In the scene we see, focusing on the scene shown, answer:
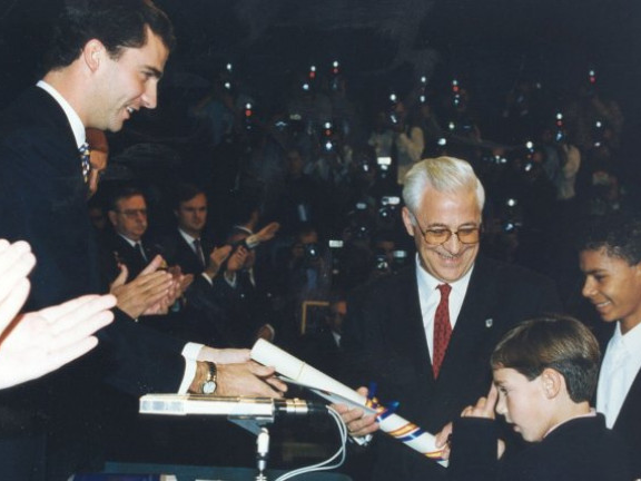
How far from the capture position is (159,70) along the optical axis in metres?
2.29

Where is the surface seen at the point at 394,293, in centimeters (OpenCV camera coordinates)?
(21, 15, 238)

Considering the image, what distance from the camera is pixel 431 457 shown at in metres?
2.02

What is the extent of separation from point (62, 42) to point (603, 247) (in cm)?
163

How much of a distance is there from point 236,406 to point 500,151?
625cm

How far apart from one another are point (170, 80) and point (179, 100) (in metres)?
0.17

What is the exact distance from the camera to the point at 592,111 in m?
7.63

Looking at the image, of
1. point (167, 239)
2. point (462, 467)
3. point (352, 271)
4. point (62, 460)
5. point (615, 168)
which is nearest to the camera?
point (462, 467)

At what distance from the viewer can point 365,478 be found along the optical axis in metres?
4.18

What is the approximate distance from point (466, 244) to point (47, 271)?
1.11m

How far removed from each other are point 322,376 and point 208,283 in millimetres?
3148

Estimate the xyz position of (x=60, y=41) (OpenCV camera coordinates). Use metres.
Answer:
(-0.68, -0.52, 2.18)

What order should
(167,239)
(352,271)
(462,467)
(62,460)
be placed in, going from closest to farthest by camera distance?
(462,467) < (62,460) < (167,239) < (352,271)

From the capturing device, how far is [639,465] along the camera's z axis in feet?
6.86

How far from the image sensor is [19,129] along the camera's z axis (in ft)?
6.58

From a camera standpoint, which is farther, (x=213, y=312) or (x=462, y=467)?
(x=213, y=312)

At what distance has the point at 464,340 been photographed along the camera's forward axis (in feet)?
7.42

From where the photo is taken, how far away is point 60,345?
1.16 meters

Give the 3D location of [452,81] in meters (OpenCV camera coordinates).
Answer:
(1.20, -1.44, 7.61)

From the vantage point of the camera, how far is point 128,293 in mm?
2635

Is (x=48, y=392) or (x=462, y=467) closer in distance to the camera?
(x=462, y=467)

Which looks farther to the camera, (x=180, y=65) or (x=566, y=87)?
(x=566, y=87)

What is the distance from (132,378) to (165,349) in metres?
0.11
